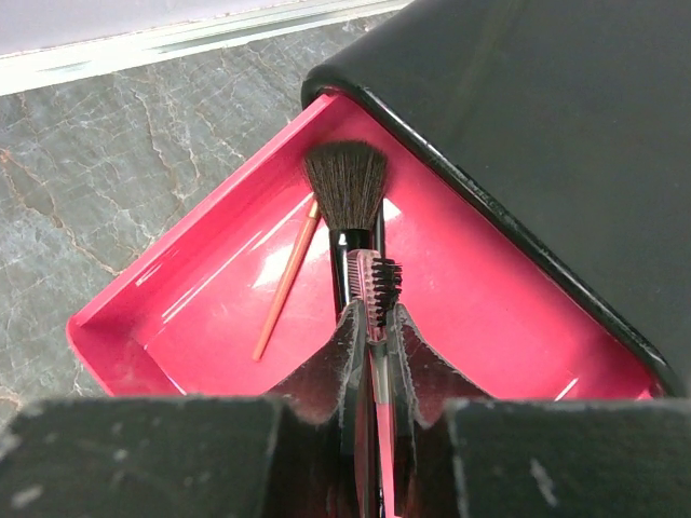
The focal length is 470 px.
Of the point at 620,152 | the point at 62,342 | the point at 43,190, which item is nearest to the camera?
the point at 620,152

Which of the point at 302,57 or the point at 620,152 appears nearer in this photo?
the point at 620,152

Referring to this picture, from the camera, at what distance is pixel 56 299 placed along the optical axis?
1.033 ft

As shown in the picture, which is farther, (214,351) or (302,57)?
(302,57)

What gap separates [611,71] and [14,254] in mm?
363

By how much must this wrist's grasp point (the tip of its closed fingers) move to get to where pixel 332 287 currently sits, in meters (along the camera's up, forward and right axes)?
(0.005, 0.059, -0.016)

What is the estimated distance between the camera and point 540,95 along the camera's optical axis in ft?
0.576

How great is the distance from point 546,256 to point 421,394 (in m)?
0.097

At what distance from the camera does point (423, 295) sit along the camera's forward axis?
20.4 centimetres

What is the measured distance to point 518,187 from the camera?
0.525 feet

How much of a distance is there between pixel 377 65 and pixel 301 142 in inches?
1.73

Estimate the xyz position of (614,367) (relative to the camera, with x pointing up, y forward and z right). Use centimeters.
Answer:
(-4.4, 18.0, 10.9)

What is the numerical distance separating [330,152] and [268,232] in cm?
4.6

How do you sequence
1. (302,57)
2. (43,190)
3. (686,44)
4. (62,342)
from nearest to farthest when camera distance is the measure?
(686,44) < (62,342) < (43,190) < (302,57)

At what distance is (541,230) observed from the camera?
0.508ft

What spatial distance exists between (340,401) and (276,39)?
0.398 m

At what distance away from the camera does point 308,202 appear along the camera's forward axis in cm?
21.5

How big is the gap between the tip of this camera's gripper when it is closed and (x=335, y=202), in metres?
0.064

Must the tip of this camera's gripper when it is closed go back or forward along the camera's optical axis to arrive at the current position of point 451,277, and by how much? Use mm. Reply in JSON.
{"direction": "forward", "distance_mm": 54}

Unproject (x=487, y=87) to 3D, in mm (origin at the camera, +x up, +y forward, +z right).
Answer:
(65, 174, 54)

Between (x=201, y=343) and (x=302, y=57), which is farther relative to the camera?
(x=302, y=57)

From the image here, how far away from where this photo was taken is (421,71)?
0.174 metres

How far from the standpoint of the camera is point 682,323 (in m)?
0.150

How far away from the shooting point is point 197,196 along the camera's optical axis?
13.71 inches

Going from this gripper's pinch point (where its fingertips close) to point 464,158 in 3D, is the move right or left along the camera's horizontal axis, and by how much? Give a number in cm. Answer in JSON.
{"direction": "right", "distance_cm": 3.2}

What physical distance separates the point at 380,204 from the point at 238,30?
1.043 feet

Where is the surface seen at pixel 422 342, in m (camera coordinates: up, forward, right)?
(-0.019, 0.107, 0.018)
